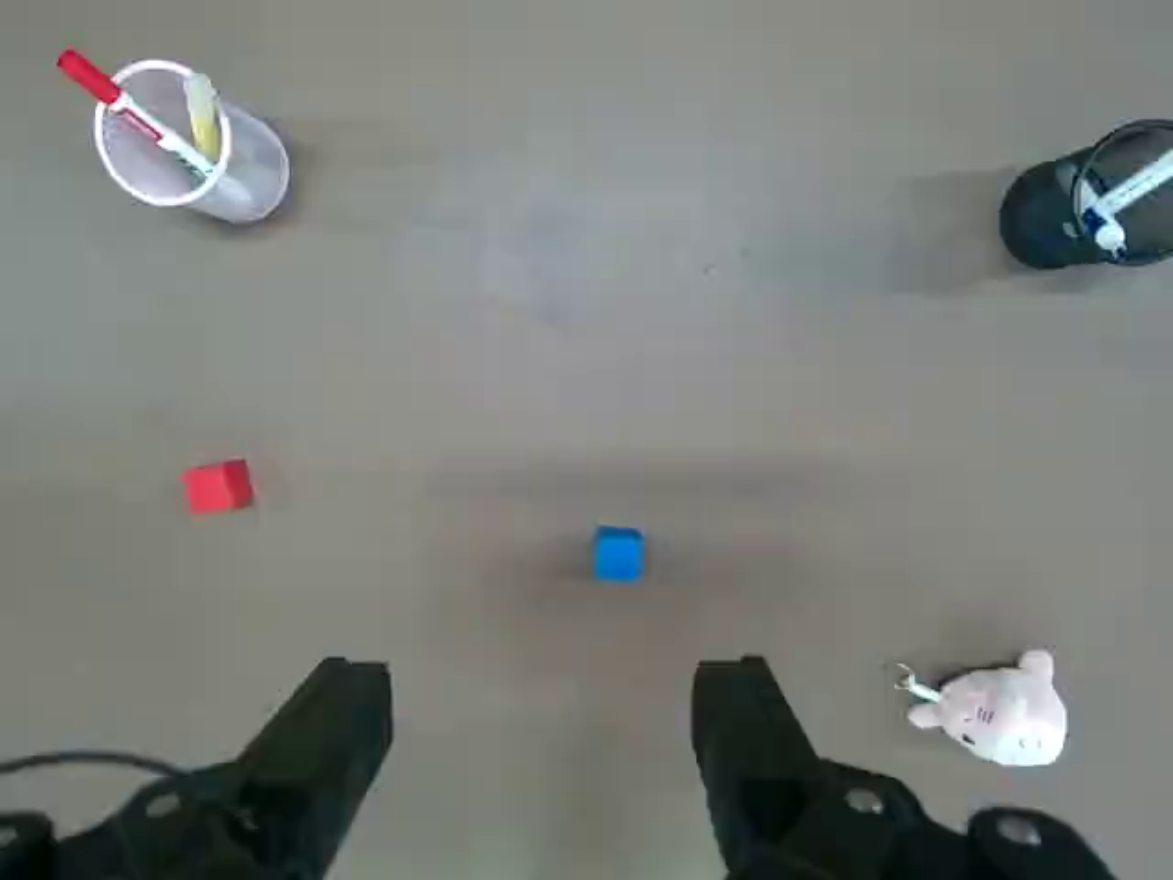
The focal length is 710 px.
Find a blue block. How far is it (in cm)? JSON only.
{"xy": [618, 556], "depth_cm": 56.3}
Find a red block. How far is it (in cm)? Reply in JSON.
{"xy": [217, 484], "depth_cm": 56.0}
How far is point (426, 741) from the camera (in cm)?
63.0
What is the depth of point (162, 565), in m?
0.608
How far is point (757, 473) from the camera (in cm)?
58.5
